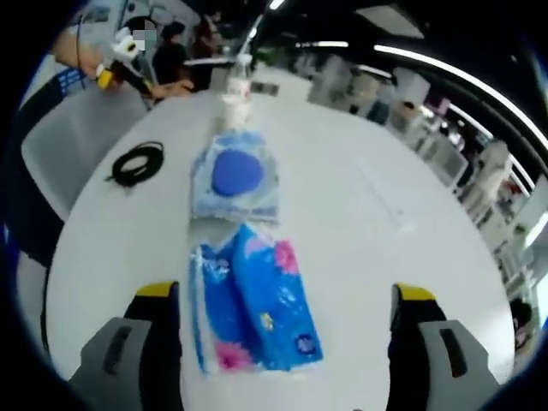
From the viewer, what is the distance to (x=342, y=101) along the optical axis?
4.179 metres

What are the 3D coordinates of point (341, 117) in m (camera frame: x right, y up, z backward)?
(0.267, 0.408, -0.745)

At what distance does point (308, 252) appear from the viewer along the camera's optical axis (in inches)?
8.21

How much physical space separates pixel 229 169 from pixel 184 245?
5.22 inches

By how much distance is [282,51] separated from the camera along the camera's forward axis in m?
3.670

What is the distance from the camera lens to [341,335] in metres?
0.143

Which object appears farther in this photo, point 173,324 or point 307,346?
point 307,346

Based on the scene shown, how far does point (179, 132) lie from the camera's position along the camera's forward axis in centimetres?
33.3

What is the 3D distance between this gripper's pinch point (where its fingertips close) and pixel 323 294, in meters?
0.067

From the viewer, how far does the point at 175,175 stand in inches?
9.47

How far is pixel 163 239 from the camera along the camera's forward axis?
0.169 m

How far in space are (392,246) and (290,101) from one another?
737 millimetres

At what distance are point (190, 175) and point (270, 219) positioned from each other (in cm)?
14.7

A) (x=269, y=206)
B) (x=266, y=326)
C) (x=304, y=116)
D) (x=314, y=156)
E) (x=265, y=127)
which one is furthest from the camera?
(x=304, y=116)

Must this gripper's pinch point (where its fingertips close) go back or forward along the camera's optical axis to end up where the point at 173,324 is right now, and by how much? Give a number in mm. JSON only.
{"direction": "back", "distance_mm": 66}

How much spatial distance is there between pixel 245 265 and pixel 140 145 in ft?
1.013

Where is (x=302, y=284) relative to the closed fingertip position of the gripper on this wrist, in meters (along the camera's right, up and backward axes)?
(0.008, -0.025, -0.046)

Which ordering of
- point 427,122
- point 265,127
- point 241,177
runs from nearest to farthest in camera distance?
point 241,177 → point 265,127 → point 427,122

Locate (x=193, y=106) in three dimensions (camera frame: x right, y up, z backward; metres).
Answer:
(-0.286, 0.313, -0.462)

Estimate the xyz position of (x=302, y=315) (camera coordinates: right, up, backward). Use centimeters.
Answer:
(1.8, -10.1, -14.5)

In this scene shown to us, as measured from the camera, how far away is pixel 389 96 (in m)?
2.514

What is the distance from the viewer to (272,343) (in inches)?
3.98

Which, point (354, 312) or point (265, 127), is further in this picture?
point (265, 127)

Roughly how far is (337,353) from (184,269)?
174 mm

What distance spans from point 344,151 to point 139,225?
47.1cm

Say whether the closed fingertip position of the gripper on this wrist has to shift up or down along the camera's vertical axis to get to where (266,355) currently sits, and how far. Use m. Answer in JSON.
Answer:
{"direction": "down", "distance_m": 0.048}
